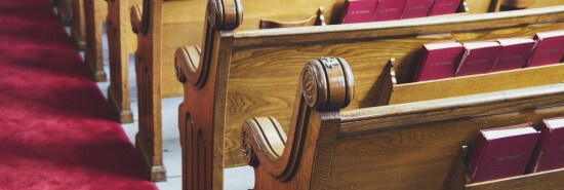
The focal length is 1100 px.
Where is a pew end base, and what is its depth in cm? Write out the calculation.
Location: (149, 161)
Opposite edges: (135, 136), (161, 181)
Span in the image = √((161 - 135)² + (181 - 136)²) = 52 px
True span ≈ 19.9 cm
Distance = focal length × true span / span in the image = 1100 × 19.9 / 52 = 421.0 cm
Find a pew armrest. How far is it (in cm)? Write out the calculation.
Location: (301, 123)
Opposite edges: (255, 187), (347, 64)
Span in the image = √((347 - 255)² + (187 - 64)²) = 154 px
True span ≈ 38.2 cm
Distance = focal length × true span / span in the image = 1100 × 38.2 / 154 = 272.9 cm
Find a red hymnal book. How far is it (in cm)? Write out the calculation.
Location: (501, 152)
Opposite edges: (469, 173), (538, 131)
Span in the image = √((538 - 469)² + (173 - 131)²) = 81 px
True span ≈ 21.2 cm
Distance = focal length × true span / span in the image = 1100 × 21.2 / 81 = 287.9 cm
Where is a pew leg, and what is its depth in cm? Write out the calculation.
Location: (150, 117)
Opposite edges: (145, 49), (155, 181)
Span in the image = √((155 - 145)² + (181 - 49)²) = 132 px
True span ≈ 50.8 cm
Distance = focal length × true span / span in the image = 1100 × 50.8 / 132 = 423.3 cm
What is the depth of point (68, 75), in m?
5.197
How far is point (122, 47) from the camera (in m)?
4.554
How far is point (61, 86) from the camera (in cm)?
502.5
